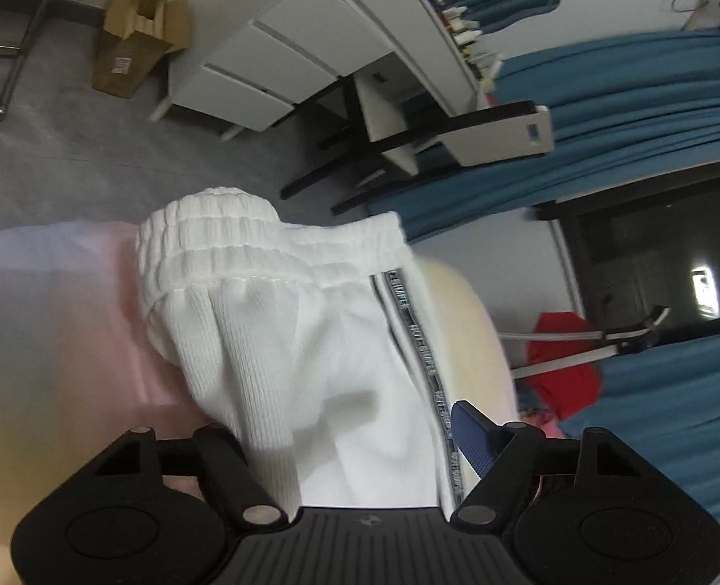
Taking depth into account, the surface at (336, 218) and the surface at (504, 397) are 1.24 metres apart.
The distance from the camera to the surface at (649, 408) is 1.27 metres.
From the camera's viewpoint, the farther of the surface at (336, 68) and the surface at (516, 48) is the surface at (516, 48).
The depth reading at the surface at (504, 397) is 0.63 metres.
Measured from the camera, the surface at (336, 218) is 1.69 metres away.
